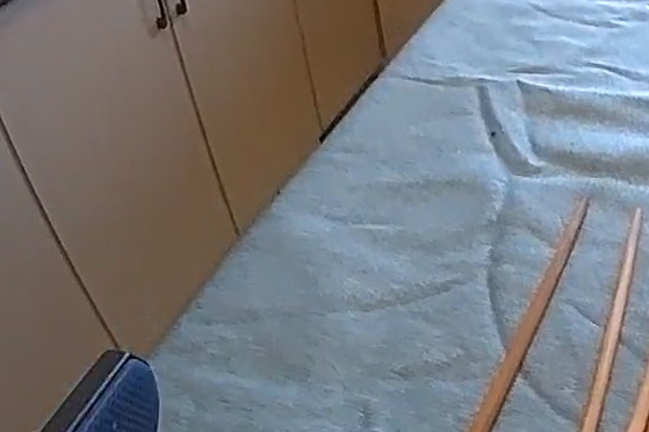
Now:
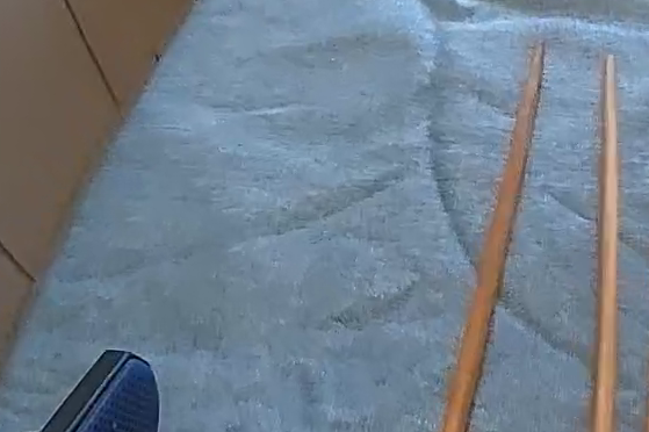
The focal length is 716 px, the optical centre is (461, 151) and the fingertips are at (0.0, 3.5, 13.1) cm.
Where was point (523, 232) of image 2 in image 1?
[546, 330]
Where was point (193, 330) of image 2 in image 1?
[287, 367]
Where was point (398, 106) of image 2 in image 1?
[470, 233]
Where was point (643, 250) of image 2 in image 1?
[636, 350]
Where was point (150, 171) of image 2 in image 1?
[273, 257]
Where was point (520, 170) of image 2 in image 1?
[552, 286]
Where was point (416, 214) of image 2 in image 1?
[470, 310]
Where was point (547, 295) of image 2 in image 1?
[556, 375]
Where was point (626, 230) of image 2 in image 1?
[626, 335]
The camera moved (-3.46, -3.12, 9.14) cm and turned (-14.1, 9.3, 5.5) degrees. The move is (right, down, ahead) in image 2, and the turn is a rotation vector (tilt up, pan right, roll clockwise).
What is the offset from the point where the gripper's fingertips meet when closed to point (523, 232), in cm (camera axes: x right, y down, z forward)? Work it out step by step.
Match in image 1: (546, 330)
Lens distortion: small
Corrected for the turn = (546, 330) rotated by (14.1, -9.3, -5.5) degrees = (436, 146)
Disparity in x = 436 - 523 = -87 px
Pixels from centre = 436 - 461 = -25 px
Depth = (focal length * move right - pixels from centre * move ahead) / disparity = (716 * (-3.46) - (-25) * 9.14) / (-87) = (-2477.36 - (-228.5)) / (-87) = -2248.86 / (-87) = 25.8 cm
Right of the camera = (x - centre x) * depth / focal length = (523 - 461) * 25.8 / 716 = 2.2 cm
Down from the camera = (y - centre y) * depth / focal length = (232 - 151) * 25.8 / 716 = 2.9 cm
Offset = (right, down, depth) - fingertips = (2.2, 2.9, 25.8) - (0.0, 3.5, 13.1) = (2.2, -0.6, 12.7) cm
Between the fingers? no
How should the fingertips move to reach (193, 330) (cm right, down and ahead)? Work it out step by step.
Match in image 1: (287, 367)
Lens distortion: large, but it has little effect on this depth
Corrected for the turn = (287, 367) rotated by (14.1, -9.3, -5.5) degrees = (182, 212)
Disparity in y = 212 - 330 = -118 px
Pixels from centre = 212 - 151 = 61 px
Depth = (focal length * move down - pixels from centre * move ahead) / disparity = (716 * (-3.12) - 61 * 9.14) / (-118) = (-2233.92 - 557.54) / (-118) = -2791.46 / (-118) = 23.7 cm
Right of the camera ≈ -9.5 cm
Down from the camera ≈ 6.4 cm
Offset = (right, down, depth) - fingertips = (-9.5, 6.4, 23.7) - (0.0, 3.5, 13.1) = (-9.5, 2.9, 10.6) cm
Between the fingers? no
